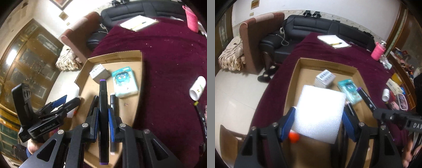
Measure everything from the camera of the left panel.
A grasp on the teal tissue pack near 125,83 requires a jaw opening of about 55 millimetres.
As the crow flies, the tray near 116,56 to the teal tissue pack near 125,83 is 100 millimetres.
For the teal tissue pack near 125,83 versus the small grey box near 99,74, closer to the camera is the teal tissue pack.
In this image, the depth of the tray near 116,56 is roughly 230 millimetres.
